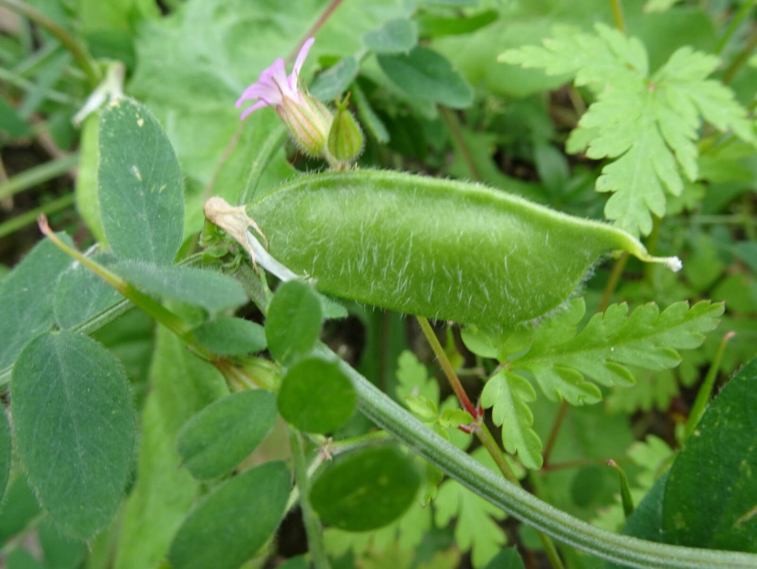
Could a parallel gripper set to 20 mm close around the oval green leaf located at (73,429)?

Yes

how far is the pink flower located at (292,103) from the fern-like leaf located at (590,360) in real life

Approximately 34 mm

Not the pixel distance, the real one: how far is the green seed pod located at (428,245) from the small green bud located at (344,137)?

Approximately 11 mm

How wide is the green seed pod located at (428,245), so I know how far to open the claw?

Approximately 11 mm

